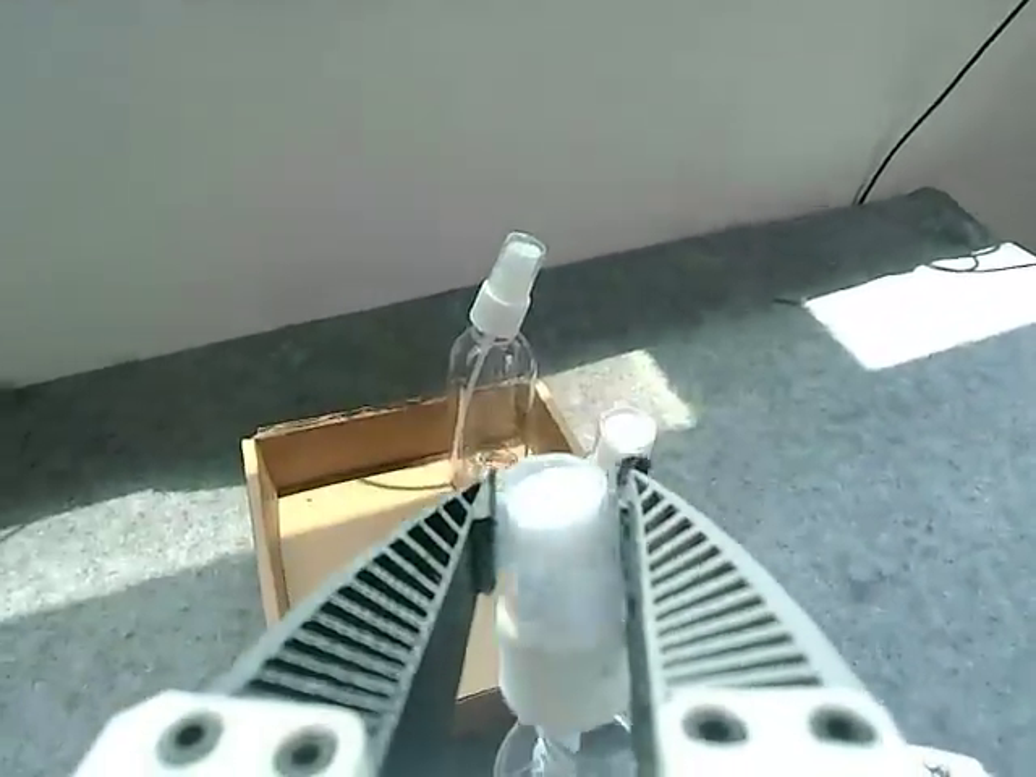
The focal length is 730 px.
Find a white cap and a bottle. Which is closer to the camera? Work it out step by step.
White cap: at (502, 303), depth: about 30.3 cm
Bottle: at (491, 381), depth: about 33.4 cm
Comparison: 30.3 < 33.4
Closer: white cap
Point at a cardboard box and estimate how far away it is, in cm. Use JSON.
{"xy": [335, 481], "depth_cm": 38.1}
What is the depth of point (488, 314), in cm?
30.7
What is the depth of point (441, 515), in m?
0.12
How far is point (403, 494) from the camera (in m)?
0.38
